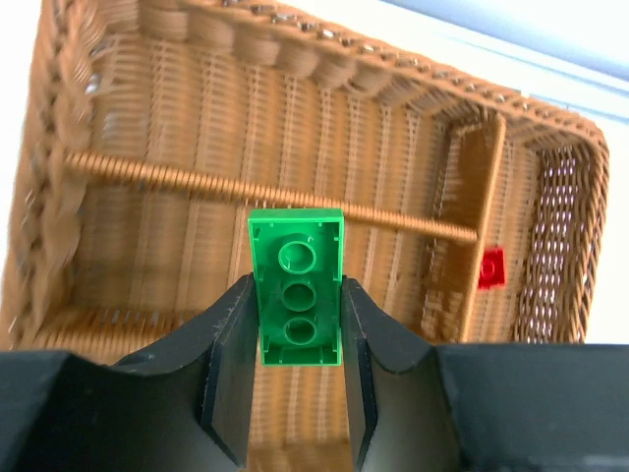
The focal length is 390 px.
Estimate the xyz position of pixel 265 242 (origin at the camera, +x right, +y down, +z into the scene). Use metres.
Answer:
(-0.018, 0.002, 0.132)

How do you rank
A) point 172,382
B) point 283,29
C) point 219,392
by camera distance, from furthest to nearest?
point 283,29, point 219,392, point 172,382

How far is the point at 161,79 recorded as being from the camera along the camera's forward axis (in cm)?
23.2

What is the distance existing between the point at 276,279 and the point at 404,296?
19.6cm

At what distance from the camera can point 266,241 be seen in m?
0.132

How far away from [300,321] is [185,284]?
0.430 ft

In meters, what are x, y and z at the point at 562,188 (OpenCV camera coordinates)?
(0.213, -0.042, 0.333)

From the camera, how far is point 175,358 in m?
0.073

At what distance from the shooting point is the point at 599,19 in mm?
345

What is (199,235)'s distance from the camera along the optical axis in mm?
249

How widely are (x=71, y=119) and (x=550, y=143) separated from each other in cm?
34.5

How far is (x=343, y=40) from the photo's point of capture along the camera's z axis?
0.720 ft

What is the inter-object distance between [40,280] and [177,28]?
15.3 cm

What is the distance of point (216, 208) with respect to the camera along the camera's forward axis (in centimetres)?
25.2

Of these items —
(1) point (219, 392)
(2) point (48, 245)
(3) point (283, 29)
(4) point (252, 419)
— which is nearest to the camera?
(1) point (219, 392)

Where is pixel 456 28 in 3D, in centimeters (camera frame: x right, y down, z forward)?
(12.1, -18.2, 33.3)

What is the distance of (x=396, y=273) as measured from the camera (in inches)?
12.06

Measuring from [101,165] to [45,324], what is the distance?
0.084m

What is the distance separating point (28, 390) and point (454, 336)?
0.280 m

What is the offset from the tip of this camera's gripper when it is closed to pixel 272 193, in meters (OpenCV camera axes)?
(-0.019, -0.043, 0.066)

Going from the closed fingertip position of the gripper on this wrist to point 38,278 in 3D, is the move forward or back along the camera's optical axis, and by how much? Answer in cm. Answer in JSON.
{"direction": "forward", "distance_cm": 2.9}

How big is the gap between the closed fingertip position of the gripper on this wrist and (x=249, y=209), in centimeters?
12.3

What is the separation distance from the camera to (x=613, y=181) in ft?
1.322

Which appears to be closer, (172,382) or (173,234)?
(172,382)

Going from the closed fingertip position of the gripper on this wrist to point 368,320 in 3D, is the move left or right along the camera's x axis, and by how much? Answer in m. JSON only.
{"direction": "right", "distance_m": 0.019}

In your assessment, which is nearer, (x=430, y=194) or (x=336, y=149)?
(x=336, y=149)

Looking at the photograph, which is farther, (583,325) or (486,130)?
(583,325)
